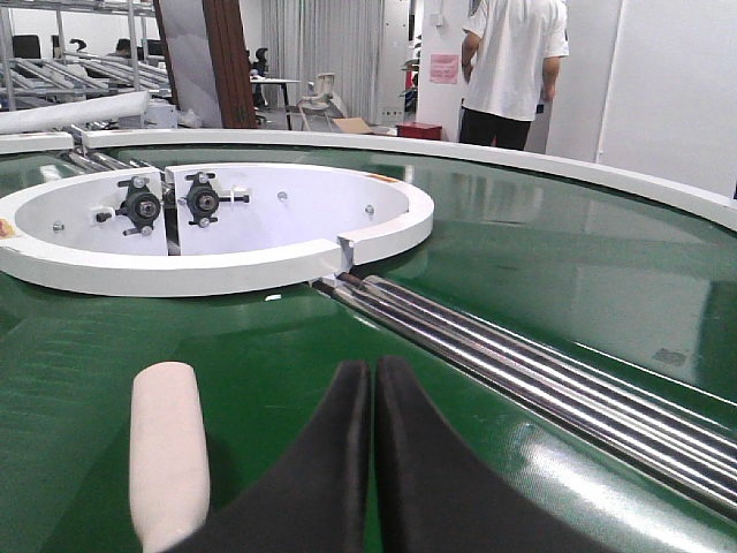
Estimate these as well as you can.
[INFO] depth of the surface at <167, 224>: 1066 millimetres
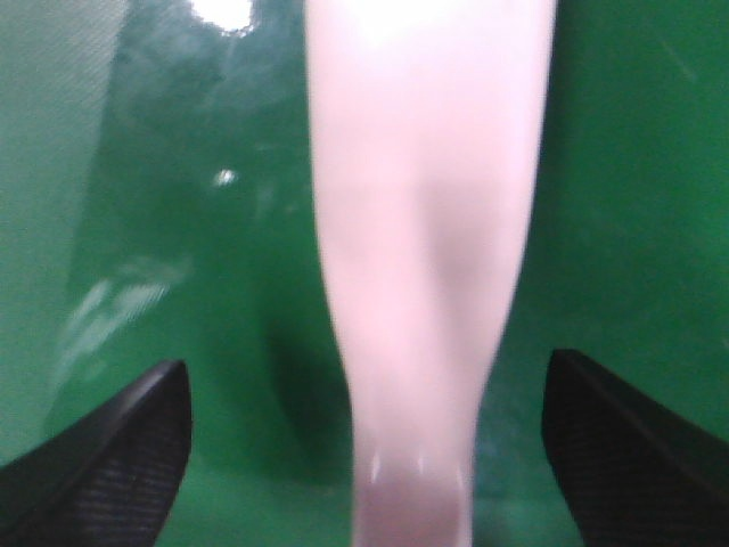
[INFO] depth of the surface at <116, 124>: 149 millimetres
